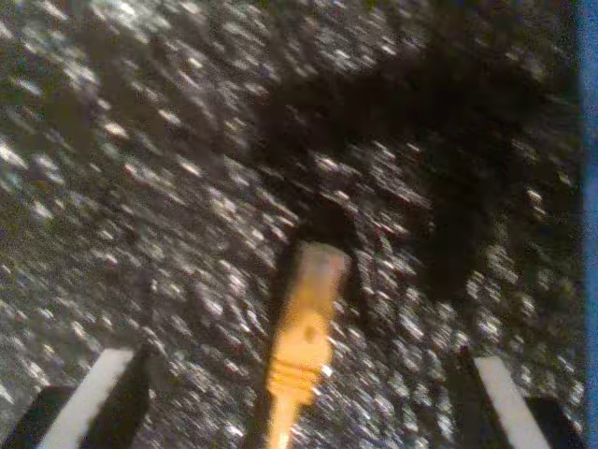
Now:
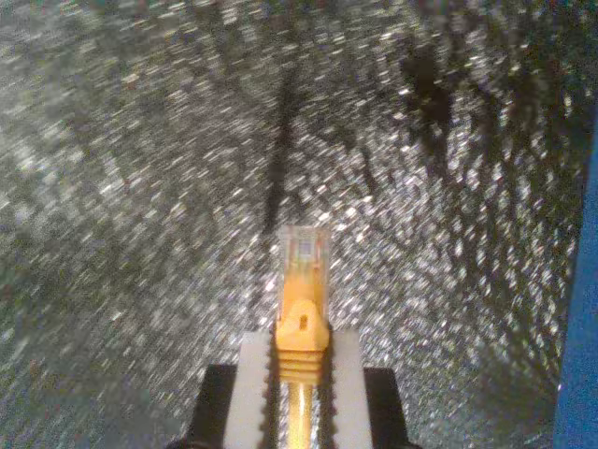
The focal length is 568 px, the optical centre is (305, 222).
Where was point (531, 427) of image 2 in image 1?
out of view
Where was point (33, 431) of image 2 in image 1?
out of view
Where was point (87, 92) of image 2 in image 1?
out of view
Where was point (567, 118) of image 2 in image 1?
[537, 224]
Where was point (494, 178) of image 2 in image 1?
[441, 319]
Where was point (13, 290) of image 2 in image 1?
out of view
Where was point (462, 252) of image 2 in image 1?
[416, 421]
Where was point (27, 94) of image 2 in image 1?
out of view
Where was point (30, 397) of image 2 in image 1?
out of view
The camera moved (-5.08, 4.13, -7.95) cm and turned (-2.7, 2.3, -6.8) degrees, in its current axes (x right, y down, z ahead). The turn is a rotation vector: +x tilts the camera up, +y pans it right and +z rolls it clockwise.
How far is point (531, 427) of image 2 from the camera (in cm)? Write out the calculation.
Same point in image 1: out of view, so can't triangulate
Estimated depth ~ 30.5 cm
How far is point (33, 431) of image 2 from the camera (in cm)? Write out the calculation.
Same point in image 1: out of view, so can't triangulate
Estimated depth ~ 30.0 cm
